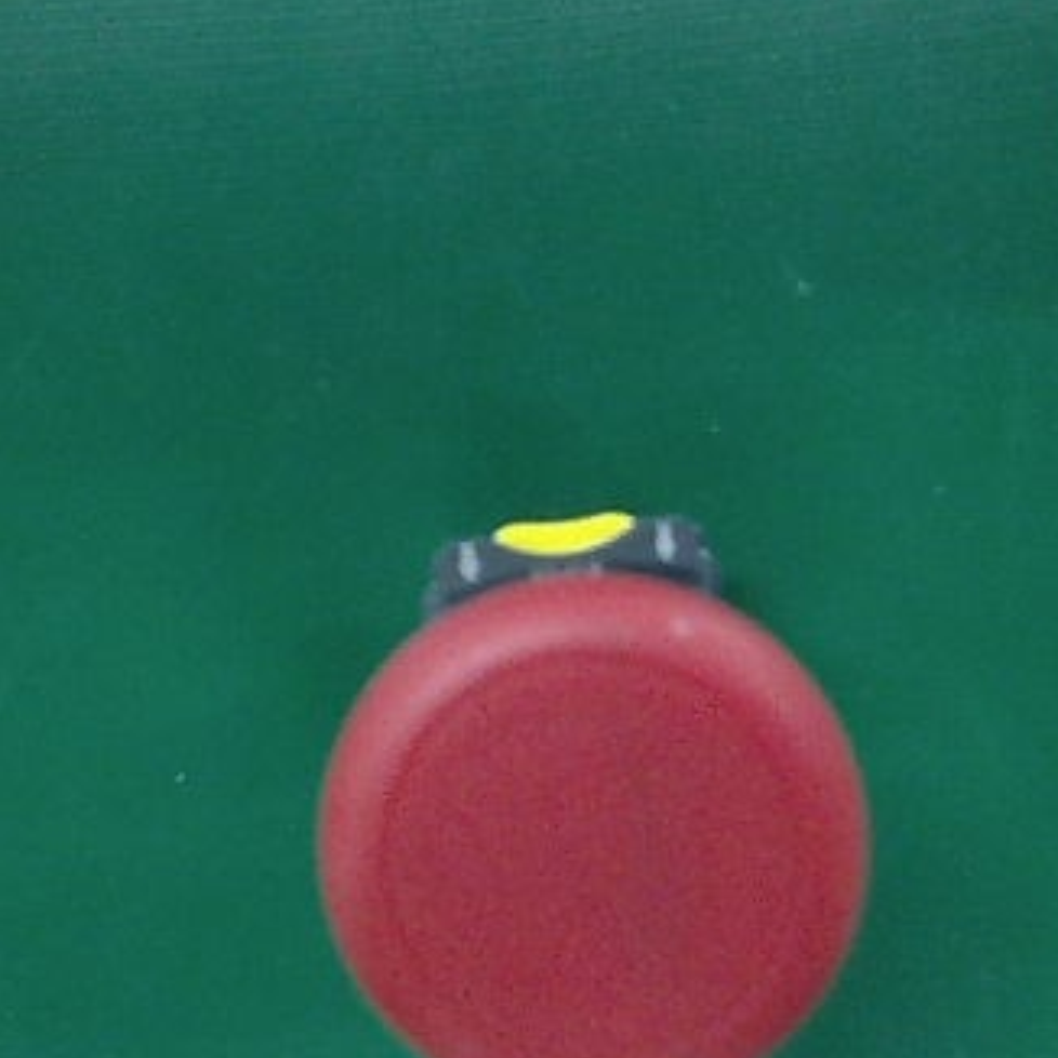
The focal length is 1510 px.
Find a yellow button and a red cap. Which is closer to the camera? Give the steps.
Yellow button: pixel (572, 533), depth ≈ 16.8 cm
Red cap: pixel (598, 858), depth ≈ 14.2 cm
Comparison: 14.2 < 16.8
Answer: red cap
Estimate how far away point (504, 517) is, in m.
0.170
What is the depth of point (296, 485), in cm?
17.0
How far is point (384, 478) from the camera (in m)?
0.170
